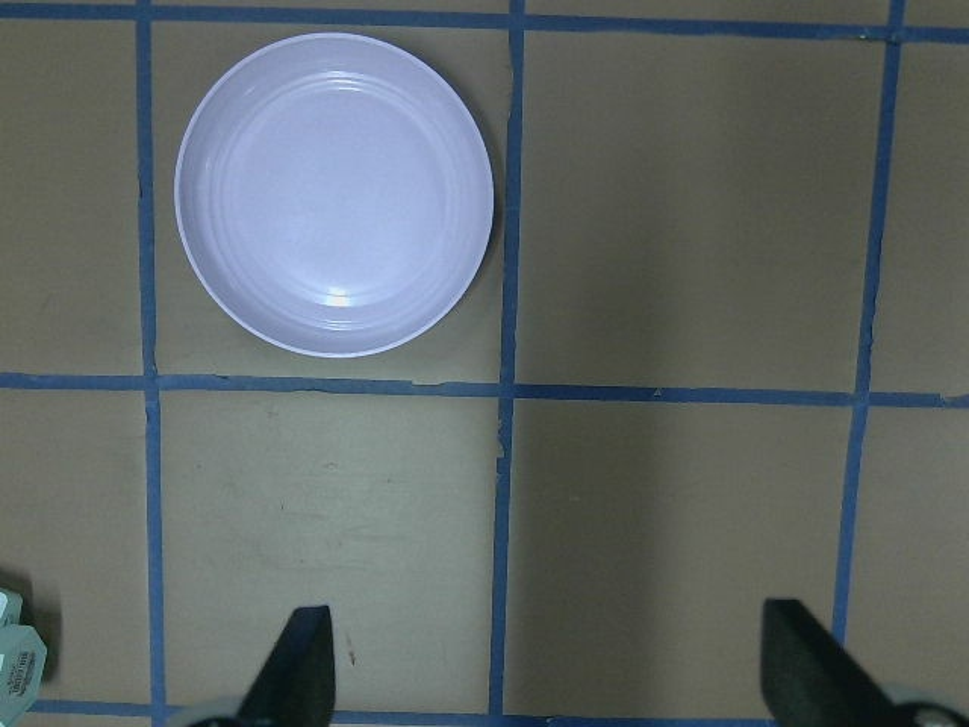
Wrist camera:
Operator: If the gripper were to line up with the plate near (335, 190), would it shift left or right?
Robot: Left.
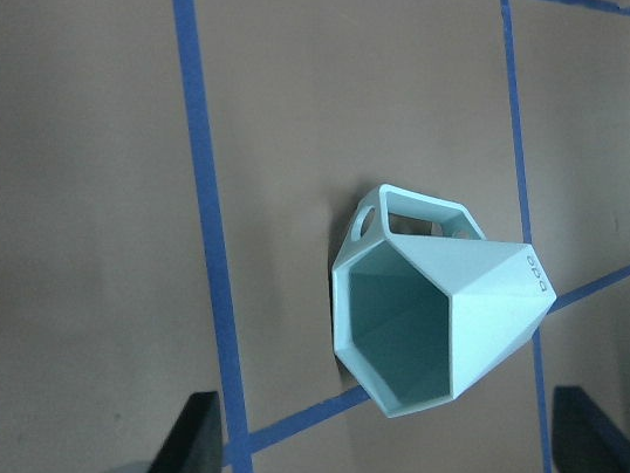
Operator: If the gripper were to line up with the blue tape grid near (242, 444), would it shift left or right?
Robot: Left.
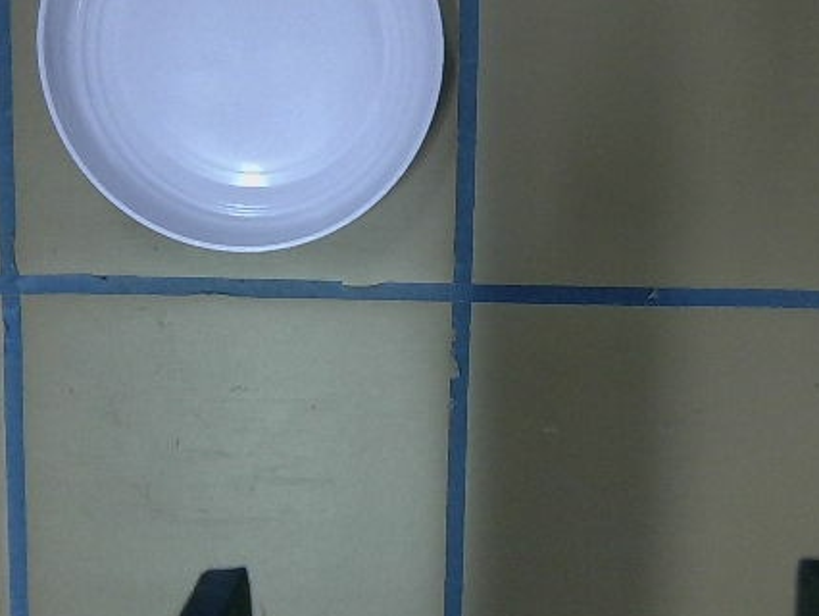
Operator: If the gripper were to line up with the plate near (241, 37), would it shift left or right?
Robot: Left.
